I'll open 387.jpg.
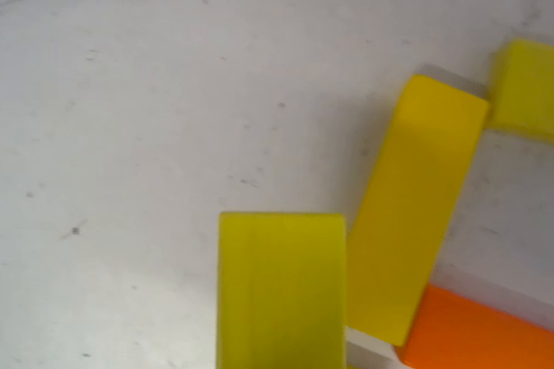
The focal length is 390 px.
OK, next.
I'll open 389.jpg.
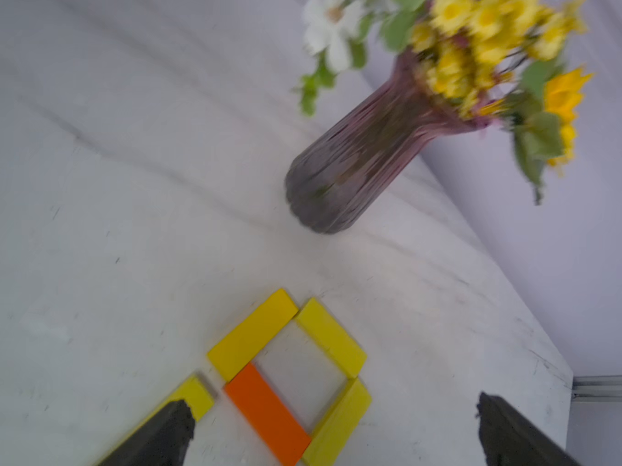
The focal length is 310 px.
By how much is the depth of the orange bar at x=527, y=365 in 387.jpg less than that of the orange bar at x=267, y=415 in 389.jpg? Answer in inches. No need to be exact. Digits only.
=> 5
